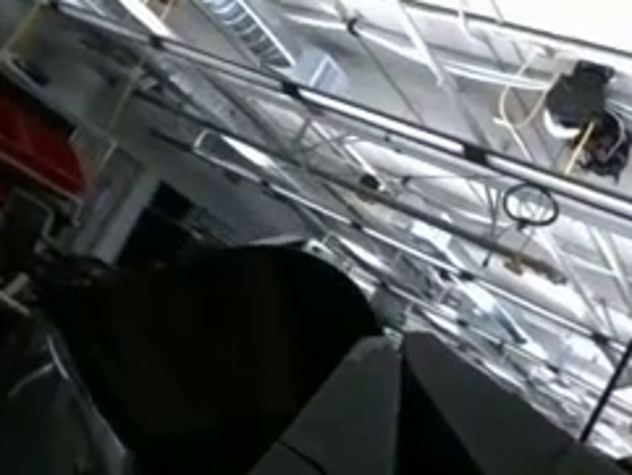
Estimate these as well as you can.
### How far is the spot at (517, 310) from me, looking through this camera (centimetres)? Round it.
About 489 centimetres.

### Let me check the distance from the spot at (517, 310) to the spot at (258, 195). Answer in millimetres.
Close to 1654 millimetres.

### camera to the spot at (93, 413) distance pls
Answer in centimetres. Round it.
The spot at (93, 413) sits about 14 centimetres away.

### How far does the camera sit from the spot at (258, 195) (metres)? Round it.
About 5.06 metres.

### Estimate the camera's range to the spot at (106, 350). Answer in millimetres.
Approximately 144 millimetres.

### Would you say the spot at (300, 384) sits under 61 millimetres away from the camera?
no

